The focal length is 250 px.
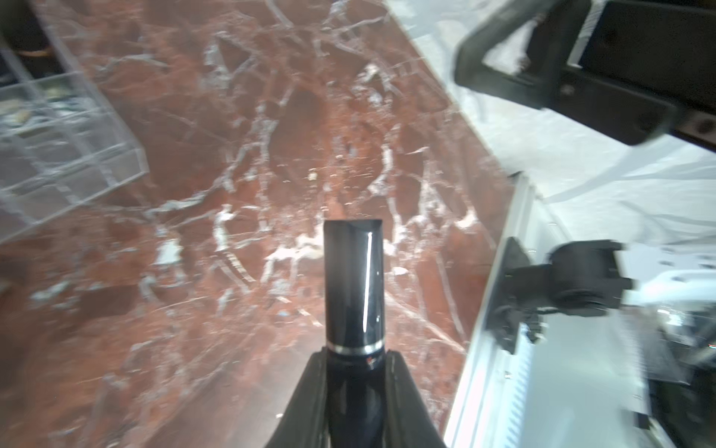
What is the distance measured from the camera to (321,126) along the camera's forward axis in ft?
1.08

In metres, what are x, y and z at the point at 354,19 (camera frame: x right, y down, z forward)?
(-0.003, -0.334, 0.439)

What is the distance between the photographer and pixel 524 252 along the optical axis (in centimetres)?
49.5

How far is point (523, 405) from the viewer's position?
0.38m

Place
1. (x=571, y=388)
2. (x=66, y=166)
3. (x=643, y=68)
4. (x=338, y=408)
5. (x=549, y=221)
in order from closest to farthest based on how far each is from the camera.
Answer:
(x=338, y=408)
(x=643, y=68)
(x=66, y=166)
(x=571, y=388)
(x=549, y=221)

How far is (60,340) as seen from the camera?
16.2 centimetres

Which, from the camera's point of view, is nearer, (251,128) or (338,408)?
(338,408)

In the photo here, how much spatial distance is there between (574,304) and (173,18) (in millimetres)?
578

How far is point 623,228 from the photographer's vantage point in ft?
1.92

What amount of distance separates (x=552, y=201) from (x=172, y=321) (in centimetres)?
78.4

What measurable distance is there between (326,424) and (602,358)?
2.554ft

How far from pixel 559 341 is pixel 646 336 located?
415 millimetres

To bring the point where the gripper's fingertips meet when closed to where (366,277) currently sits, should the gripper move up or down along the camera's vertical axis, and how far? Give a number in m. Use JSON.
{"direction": "up", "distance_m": 0.034}

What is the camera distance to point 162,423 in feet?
0.58

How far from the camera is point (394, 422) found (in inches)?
2.52

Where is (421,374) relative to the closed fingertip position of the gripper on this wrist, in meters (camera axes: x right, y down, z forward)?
(0.078, 0.120, 0.207)

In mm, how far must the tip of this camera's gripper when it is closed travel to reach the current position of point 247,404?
167

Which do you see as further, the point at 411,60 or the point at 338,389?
the point at 411,60

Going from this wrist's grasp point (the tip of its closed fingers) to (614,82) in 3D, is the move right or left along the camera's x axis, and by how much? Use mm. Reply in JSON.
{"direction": "right", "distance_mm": 125}

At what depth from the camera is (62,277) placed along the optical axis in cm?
17.0

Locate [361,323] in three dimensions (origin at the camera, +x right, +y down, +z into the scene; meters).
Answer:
(0.002, 0.029, 0.078)

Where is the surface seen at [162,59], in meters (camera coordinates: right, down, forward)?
(-0.192, -0.151, 0.247)

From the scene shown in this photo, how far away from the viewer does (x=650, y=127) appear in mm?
113

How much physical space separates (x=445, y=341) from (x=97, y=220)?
1.241 feet

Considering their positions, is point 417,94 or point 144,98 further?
point 417,94

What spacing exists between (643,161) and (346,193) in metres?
0.62

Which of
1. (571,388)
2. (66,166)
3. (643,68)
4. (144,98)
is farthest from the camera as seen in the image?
(571,388)
